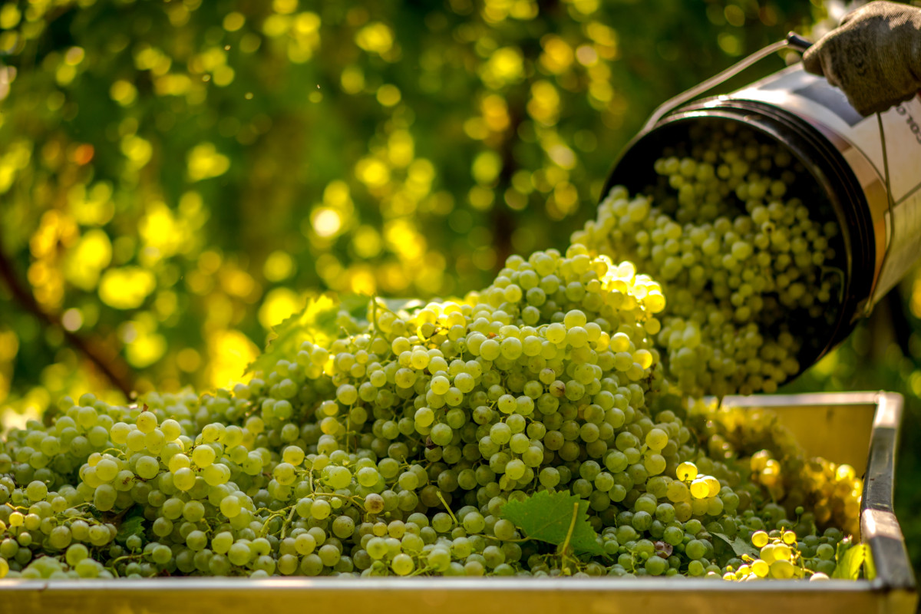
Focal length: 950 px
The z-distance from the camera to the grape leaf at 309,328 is 80.3 centimetres.
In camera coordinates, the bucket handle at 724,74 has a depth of 86.2 centimetres.
